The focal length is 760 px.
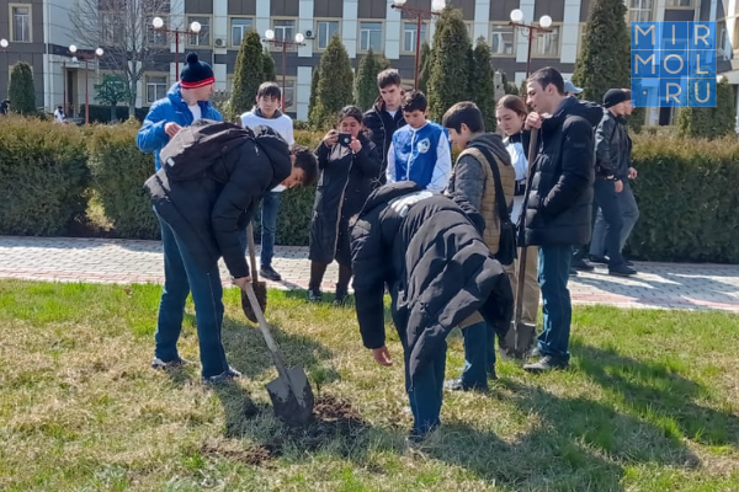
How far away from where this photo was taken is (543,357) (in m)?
5.30

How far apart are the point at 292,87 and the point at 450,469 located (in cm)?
3872

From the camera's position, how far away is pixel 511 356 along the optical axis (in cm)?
532

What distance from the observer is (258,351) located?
18.0ft

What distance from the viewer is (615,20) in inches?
452

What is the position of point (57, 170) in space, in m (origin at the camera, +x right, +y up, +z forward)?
(-4.04, 0.98, 9.83)

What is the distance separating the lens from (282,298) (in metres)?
6.99

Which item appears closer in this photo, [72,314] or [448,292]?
[448,292]

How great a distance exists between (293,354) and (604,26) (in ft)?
27.4

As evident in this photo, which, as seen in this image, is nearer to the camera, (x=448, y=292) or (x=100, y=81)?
(x=448, y=292)

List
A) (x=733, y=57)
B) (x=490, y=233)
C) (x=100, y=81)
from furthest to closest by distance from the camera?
(x=100, y=81) → (x=733, y=57) → (x=490, y=233)

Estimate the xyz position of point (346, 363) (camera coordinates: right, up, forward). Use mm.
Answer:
(-156, -808, 5219)

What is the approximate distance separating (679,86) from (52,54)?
32.8 meters

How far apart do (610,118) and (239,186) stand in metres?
5.24

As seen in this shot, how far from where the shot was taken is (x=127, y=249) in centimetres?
938

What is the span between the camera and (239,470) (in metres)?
3.69

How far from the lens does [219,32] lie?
133ft

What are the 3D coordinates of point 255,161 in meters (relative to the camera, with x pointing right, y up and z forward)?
(-0.62, 0.46, 4.12)

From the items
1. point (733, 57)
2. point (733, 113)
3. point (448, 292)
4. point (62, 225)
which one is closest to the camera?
point (448, 292)

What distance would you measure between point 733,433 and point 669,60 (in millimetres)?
24738

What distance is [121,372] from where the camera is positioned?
194 inches

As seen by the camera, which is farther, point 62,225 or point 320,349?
point 62,225

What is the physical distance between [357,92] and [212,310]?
2162cm
